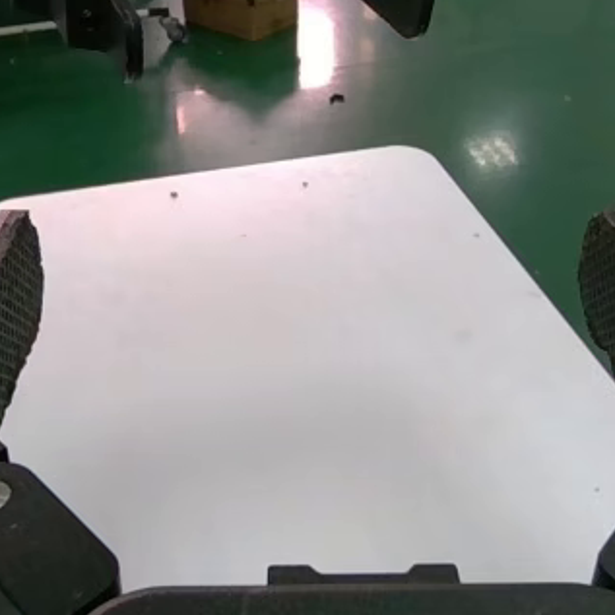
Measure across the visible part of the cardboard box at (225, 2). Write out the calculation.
Physical span ≈ 43.5 cm
Endpoints: (185, 2), (297, 2)
Apparent span = 297 − 185 = 112 px
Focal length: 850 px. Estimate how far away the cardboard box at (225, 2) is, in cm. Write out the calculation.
Depth = focal length × physical span ÷ apparent span = 850 × 43.5 ÷ 112 = 330.1 cm
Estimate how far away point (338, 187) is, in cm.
102.3
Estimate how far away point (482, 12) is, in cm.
310.0
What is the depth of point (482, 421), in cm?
71.7
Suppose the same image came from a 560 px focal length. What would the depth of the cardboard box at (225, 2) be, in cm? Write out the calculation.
Depth = focal length × physical span ÷ apparent span = 560 × 43.5 ÷ 112 = 217.5 cm
